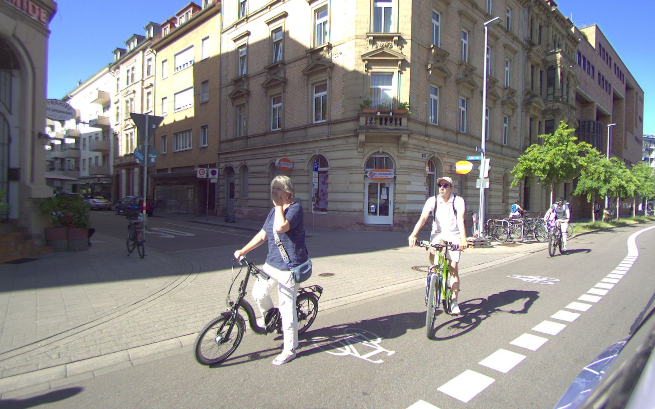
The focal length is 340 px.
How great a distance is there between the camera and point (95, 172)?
38555 millimetres

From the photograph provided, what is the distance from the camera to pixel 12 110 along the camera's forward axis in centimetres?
845

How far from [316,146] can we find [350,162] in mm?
2384

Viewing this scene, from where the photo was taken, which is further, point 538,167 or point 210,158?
point 210,158

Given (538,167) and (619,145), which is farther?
(619,145)

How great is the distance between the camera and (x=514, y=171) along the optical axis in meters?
21.0

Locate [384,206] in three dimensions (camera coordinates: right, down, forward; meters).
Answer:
(3.91, 0.35, 21.33)

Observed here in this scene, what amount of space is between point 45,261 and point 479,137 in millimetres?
20858

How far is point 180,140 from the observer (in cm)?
2807

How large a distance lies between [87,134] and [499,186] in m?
48.9

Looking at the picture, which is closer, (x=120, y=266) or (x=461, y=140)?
(x=120, y=266)

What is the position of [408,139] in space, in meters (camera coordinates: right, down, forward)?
(4.01, -2.78, 15.91)

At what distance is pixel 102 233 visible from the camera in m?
13.3

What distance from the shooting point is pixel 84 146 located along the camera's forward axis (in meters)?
46.6

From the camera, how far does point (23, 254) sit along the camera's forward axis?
25.9ft

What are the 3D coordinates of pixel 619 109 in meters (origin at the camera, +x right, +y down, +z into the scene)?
(43.32, -12.89, 49.55)

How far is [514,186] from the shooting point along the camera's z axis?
78.2 ft

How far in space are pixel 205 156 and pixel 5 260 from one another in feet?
60.2

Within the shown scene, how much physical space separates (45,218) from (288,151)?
12.1m

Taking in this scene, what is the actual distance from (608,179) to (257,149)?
84.1ft

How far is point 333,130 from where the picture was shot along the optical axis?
1709 cm

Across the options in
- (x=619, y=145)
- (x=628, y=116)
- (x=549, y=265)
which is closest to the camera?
(x=549, y=265)

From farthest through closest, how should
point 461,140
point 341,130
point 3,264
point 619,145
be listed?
1. point 619,145
2. point 461,140
3. point 341,130
4. point 3,264
